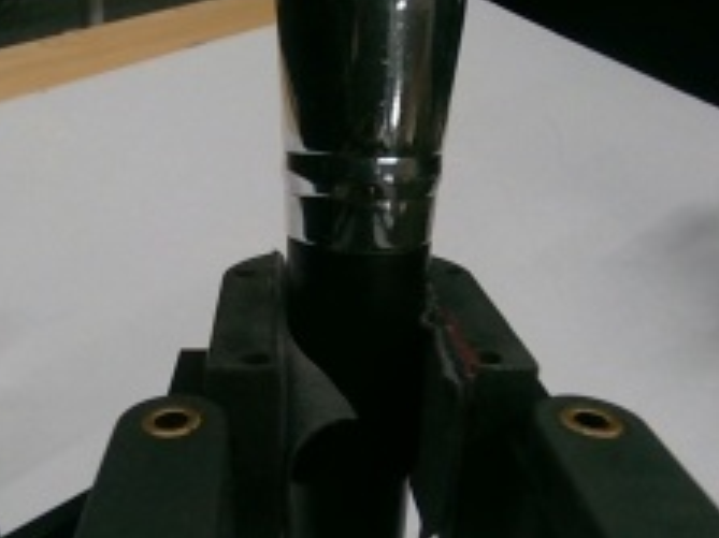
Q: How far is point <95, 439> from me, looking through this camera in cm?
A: Around 23.8 centimetres.
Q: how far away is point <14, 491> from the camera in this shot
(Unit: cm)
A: Around 21.7 centimetres.
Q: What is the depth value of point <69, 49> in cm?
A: Roughly 47.8 centimetres.
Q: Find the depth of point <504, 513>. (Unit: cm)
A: Somewhere near 8.1 centimetres.
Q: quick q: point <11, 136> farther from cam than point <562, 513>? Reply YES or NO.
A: YES
